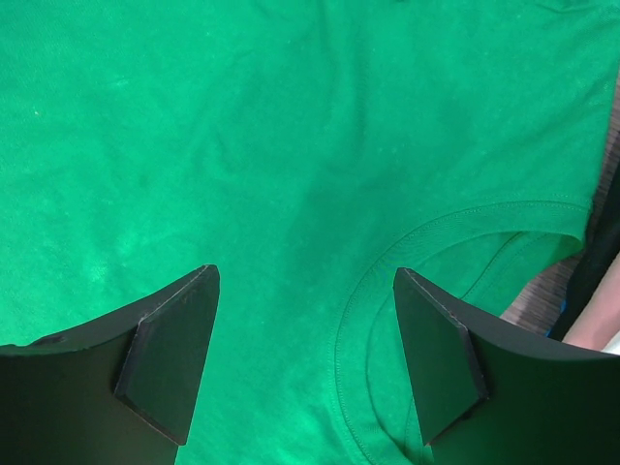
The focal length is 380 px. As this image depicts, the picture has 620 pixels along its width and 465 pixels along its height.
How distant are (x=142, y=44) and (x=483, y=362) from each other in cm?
27.1

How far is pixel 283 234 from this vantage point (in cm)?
24.2

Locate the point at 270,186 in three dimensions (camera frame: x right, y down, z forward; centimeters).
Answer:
(-2.6, -2.9, 24.2)

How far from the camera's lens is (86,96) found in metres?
0.252

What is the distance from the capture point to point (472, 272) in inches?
9.00

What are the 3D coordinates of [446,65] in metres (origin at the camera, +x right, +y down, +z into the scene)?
(0.082, -0.101, 0.229)

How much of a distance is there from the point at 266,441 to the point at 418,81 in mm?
248

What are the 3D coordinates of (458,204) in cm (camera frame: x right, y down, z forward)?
(8.9, -1.7, 22.9)

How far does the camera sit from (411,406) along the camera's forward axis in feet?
0.780

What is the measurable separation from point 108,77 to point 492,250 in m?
0.270

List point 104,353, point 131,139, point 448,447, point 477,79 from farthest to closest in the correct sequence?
point 131,139 > point 477,79 > point 448,447 > point 104,353

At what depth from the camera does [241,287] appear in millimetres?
246

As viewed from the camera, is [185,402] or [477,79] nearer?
[185,402]

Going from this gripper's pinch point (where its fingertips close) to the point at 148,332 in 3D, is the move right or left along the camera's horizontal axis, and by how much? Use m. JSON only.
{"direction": "left", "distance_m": 0.035}

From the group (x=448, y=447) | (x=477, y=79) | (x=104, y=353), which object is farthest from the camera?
(x=477, y=79)

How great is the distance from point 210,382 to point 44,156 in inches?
7.50

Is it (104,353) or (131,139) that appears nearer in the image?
(104,353)

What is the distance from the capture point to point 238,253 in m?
0.245

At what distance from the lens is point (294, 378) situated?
0.802ft

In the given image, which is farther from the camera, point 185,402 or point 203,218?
point 203,218

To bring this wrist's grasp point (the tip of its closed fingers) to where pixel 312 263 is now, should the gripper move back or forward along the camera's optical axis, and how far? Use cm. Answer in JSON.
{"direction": "forward", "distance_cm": 9.2}

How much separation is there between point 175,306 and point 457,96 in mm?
205

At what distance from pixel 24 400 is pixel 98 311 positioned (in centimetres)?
22.9

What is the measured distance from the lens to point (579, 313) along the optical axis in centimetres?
19.8

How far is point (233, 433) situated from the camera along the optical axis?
24.9 cm

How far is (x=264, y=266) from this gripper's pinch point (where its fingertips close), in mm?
99

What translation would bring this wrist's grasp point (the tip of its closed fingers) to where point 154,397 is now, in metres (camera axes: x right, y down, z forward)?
(-0.036, 0.022, -0.057)
